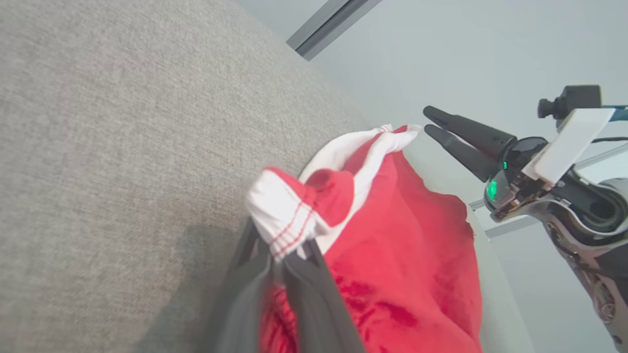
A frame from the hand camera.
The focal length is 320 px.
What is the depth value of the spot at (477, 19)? The spot at (477, 19) sits 622mm from the camera.
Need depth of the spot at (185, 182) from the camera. The spot at (185, 182) sits 129mm from the camera.
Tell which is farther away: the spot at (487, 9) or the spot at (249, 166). Looking at the spot at (487, 9) and the spot at (249, 166), the one further back is the spot at (487, 9).
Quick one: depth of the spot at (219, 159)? The camera is separated from the spot at (219, 159) by 153mm.
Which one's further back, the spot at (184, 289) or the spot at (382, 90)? Depth comparison of the spot at (184, 289) and the spot at (382, 90): the farther is the spot at (382, 90).
